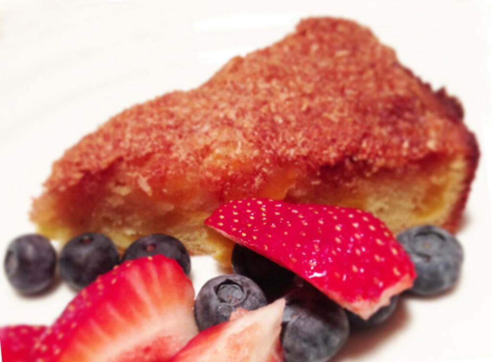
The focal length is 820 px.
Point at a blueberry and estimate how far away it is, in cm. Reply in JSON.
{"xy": [226, 299], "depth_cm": 16.1}
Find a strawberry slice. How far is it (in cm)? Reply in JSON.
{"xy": [323, 248], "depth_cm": 16.2}
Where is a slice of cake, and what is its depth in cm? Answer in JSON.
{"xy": [272, 145], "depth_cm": 18.1}
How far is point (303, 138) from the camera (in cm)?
18.5
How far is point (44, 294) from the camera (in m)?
0.180
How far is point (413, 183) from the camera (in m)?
0.195
